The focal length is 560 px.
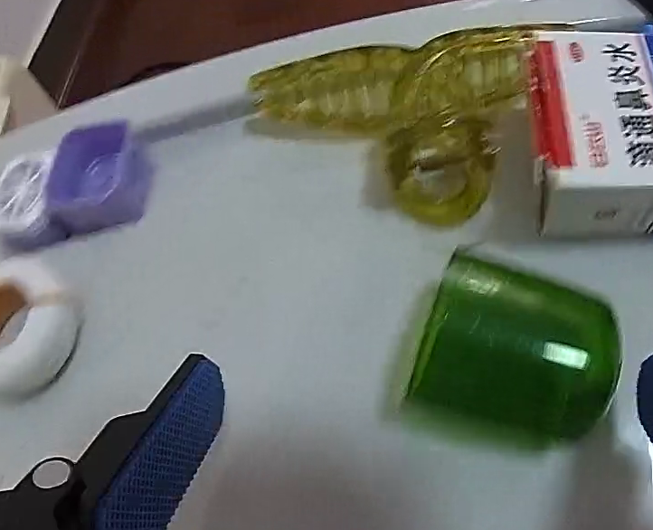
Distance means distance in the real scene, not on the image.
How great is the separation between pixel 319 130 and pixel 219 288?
5.9 centimetres

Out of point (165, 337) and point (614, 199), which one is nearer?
point (614, 199)

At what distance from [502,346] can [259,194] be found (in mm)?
91

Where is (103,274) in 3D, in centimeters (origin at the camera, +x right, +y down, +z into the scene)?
(-7.3, 0.4, 17.1)

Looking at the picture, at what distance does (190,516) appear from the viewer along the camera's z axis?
0.435 ft

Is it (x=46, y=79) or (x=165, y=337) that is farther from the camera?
(x=46, y=79)

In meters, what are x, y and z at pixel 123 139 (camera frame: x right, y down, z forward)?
(-0.068, -0.039, 0.171)

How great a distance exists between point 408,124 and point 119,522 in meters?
0.124

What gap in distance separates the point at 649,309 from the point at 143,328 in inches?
5.60

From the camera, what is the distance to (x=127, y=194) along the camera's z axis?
0.171 metres

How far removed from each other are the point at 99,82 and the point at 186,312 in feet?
2.747

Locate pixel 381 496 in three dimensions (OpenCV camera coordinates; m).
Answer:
(0.011, 0.056, 0.125)

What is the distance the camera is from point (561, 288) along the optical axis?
11.5 centimetres

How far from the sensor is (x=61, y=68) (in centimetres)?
80.1

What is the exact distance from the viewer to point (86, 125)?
175 millimetres

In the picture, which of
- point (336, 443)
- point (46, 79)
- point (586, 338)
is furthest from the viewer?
point (46, 79)

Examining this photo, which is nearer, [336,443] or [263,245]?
[336,443]

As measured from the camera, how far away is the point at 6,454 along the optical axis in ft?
0.499

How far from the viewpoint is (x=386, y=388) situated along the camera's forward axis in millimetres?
136

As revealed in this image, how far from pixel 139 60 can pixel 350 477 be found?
0.884m

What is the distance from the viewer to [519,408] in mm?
111

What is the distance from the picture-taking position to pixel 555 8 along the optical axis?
166 mm

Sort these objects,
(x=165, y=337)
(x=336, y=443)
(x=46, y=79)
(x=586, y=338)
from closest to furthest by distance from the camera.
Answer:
(x=586, y=338), (x=336, y=443), (x=165, y=337), (x=46, y=79)
